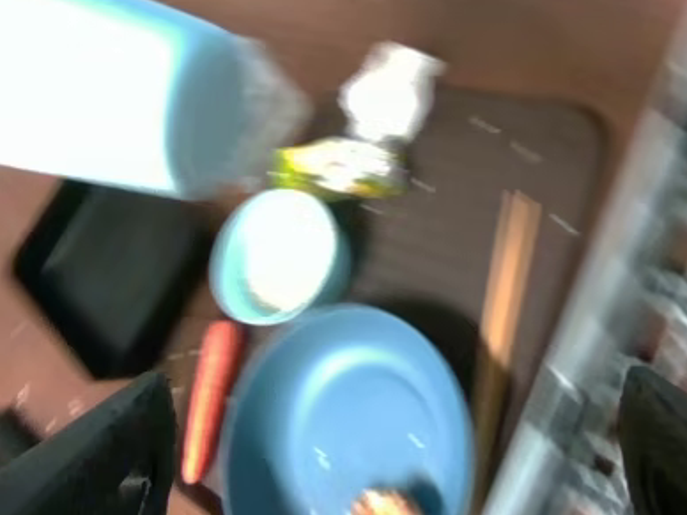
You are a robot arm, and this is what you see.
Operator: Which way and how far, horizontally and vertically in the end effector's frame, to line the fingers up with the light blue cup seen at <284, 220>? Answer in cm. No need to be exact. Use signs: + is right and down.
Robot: [-11, 16]
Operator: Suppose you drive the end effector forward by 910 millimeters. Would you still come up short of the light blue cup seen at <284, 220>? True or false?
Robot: false
